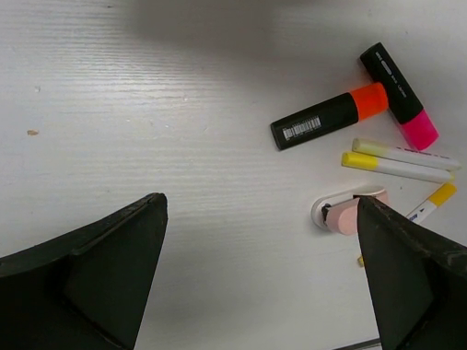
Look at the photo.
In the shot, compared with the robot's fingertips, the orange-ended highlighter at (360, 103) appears higher.
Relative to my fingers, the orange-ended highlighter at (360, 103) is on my right.
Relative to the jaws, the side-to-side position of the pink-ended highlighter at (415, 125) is 13 cm right.
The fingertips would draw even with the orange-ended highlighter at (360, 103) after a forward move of 15 cm.
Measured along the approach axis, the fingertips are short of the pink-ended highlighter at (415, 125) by 15 cm.
